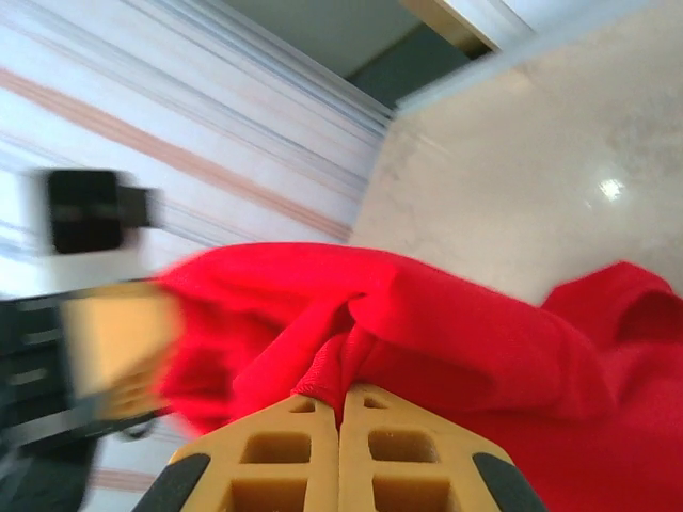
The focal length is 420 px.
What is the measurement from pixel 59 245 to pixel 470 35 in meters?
0.674

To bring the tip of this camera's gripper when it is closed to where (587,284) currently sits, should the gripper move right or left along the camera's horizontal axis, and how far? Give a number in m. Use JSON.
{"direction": "right", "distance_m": 0.202}

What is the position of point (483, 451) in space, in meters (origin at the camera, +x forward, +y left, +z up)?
(0.064, -0.022, -0.030)

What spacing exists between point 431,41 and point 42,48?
7.844 ft

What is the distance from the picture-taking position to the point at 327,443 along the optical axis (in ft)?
0.220

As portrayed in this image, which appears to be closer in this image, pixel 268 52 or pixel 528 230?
pixel 528 230

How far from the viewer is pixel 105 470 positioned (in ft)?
2.168

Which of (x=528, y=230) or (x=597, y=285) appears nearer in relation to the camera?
(x=597, y=285)

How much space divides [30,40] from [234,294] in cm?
70.6

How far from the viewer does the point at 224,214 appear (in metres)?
0.736

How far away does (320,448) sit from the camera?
65 millimetres

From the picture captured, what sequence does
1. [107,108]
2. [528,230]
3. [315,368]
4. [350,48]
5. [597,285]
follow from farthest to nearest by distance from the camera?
[350,48] > [107,108] > [528,230] > [597,285] > [315,368]

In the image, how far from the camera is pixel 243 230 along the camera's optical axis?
2.470 feet

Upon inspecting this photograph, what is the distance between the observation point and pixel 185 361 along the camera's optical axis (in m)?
0.149

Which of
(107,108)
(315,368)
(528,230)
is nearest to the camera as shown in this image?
(315,368)

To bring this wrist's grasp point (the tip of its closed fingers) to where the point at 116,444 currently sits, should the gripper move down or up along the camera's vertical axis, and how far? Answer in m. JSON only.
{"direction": "down", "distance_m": 0.272}

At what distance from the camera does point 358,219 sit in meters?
0.771

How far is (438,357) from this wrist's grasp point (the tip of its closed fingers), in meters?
0.025

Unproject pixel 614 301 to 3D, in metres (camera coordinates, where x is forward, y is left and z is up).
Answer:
(0.305, -0.202, -0.035)

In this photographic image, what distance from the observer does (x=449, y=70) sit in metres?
2.229

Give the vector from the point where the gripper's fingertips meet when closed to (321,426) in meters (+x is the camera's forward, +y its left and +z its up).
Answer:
(-0.022, 0.004, 0.004)

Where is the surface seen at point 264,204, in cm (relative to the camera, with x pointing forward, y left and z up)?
(76.8, 13.7, 9.0)

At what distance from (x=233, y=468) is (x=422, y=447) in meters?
0.032

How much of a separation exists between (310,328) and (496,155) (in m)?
0.474

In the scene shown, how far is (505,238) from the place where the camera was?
0.454 metres

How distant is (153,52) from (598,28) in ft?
2.060

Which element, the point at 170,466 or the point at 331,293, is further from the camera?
the point at 331,293
